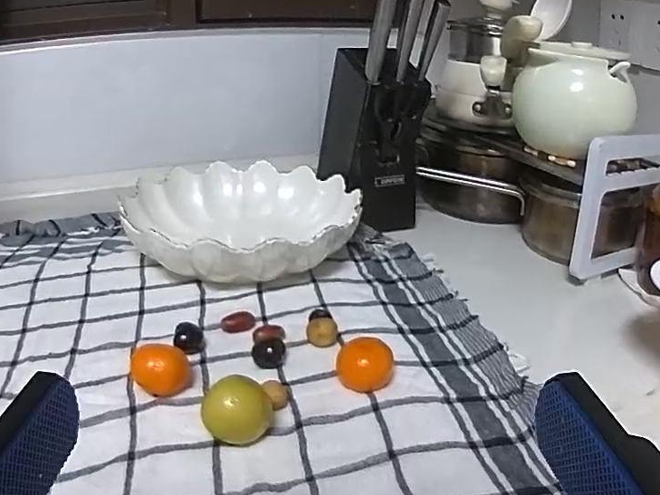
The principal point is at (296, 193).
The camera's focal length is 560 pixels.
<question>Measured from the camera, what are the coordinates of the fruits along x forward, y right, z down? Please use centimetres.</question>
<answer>35.0, -4.6, 13.0</answer>
